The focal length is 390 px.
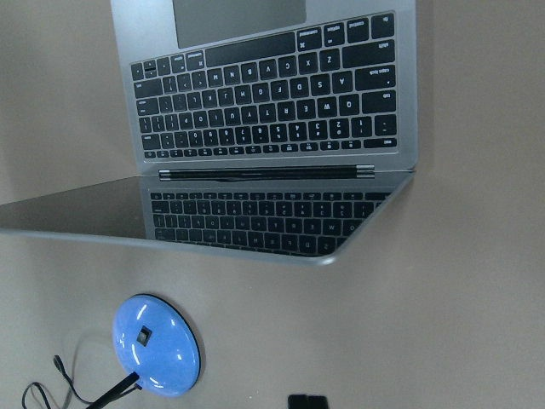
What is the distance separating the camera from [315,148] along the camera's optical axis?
0.344 meters

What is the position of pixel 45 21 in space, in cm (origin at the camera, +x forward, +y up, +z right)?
(47.7, 22.1, -27.7)

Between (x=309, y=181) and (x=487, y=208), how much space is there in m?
0.138

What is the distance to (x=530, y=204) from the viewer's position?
0.938ft

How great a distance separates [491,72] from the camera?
27.8 centimetres

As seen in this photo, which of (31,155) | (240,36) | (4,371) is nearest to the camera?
(240,36)

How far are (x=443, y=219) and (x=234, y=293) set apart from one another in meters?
0.232

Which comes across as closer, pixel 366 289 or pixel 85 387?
pixel 366 289

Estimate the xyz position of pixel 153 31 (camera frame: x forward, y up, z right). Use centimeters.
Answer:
(39.6, 17.3, -12.0)

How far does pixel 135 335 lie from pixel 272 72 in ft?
1.204

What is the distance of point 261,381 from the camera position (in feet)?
1.467

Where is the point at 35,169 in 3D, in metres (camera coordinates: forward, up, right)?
(0.553, 0.048, -0.335)

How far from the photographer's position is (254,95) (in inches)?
14.11

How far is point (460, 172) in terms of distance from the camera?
0.303m

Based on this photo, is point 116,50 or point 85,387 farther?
point 85,387

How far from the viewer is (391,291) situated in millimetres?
351

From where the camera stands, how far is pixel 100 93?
1.513 feet

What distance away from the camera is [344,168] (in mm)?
337

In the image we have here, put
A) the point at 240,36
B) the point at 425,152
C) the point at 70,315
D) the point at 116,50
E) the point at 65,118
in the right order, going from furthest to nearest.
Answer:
the point at 70,315
the point at 65,118
the point at 116,50
the point at 240,36
the point at 425,152

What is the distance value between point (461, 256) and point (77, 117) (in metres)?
0.456

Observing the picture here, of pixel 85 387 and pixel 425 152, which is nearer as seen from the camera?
pixel 425 152

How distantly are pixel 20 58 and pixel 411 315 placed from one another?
56.4 centimetres

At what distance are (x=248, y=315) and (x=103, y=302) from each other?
240 mm
